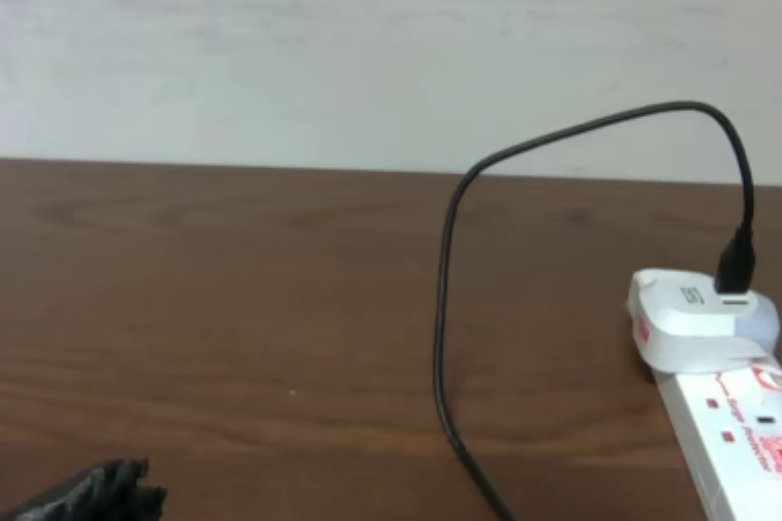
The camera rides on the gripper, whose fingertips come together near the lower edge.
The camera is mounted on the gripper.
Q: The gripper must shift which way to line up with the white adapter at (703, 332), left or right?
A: right
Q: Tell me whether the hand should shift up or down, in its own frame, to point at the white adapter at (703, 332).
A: down
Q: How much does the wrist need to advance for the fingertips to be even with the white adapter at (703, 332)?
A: 221 millimetres
